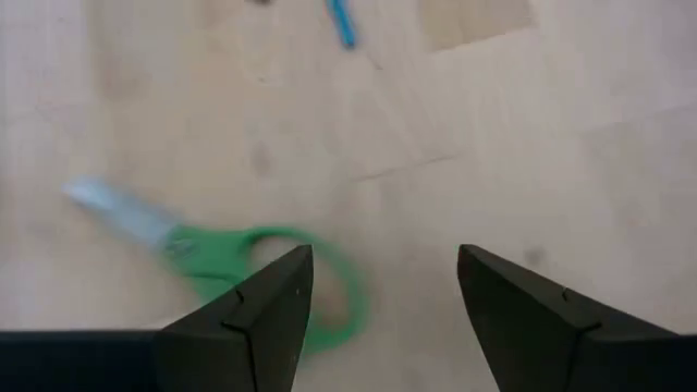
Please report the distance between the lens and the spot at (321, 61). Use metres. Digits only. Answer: 0.148
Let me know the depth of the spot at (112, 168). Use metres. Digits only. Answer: 0.143
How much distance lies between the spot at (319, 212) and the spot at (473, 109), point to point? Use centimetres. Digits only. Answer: 7.4
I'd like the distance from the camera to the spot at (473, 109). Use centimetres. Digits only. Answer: 14.1
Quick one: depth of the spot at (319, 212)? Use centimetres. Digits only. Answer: 13.6
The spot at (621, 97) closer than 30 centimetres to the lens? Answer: yes
